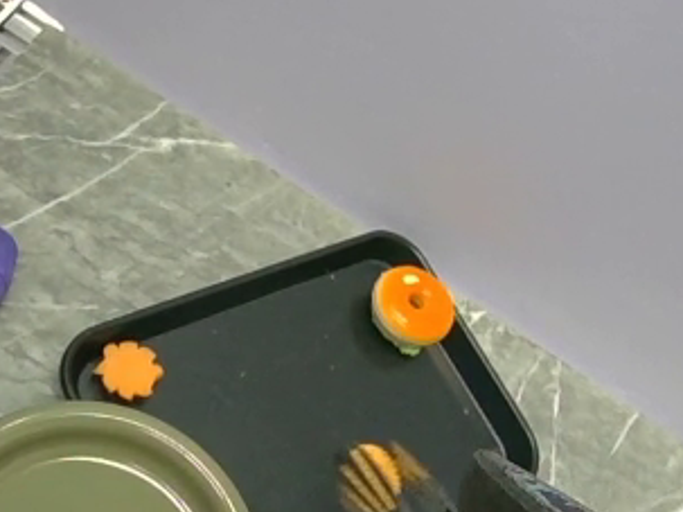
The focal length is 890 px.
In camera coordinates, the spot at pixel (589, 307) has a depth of 0.785 m.
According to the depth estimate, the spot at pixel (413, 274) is 0.732 m from the camera.
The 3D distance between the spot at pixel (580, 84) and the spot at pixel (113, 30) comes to 0.365 m.
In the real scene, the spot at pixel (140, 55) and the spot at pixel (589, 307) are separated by 0.435 m, point to point.
